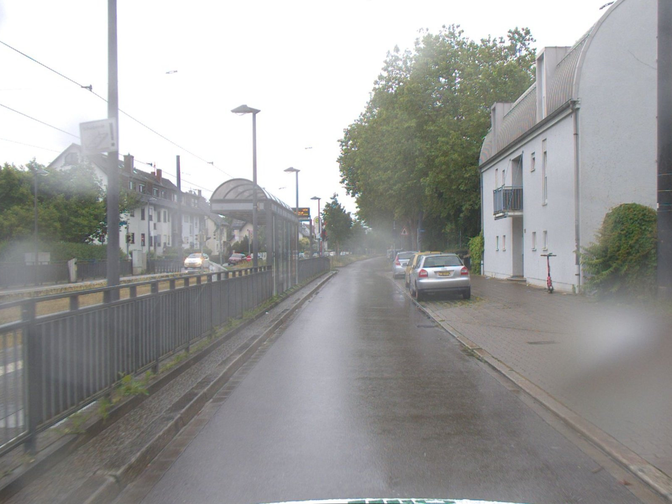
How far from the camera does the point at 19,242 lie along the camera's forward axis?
4316cm

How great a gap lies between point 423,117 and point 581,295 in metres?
27.3

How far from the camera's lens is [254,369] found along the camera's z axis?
8.88m

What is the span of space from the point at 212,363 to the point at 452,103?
38.3 metres

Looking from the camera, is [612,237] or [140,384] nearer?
[140,384]

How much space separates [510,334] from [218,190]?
891cm

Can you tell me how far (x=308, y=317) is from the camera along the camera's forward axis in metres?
16.1

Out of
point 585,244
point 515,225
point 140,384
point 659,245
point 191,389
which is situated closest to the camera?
point 140,384

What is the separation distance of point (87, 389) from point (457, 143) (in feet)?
119

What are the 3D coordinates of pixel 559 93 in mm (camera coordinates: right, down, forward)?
(7464, -5054, 22282)

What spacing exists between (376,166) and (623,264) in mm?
29318

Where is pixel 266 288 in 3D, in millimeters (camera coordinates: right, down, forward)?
(-1655, 837, 16303)

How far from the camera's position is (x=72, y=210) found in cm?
4893

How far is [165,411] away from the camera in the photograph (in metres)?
6.19

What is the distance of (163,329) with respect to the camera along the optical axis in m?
7.43

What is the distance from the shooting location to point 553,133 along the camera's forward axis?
23335 mm

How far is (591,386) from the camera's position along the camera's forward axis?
7479 millimetres

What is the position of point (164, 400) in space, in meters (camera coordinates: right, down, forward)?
(-1.65, 1.36, 6.62)

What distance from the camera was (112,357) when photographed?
5847 millimetres

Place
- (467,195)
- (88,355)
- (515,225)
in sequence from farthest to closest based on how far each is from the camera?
(467,195), (515,225), (88,355)

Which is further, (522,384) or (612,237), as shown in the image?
(612,237)

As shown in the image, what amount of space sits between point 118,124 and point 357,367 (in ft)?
14.5
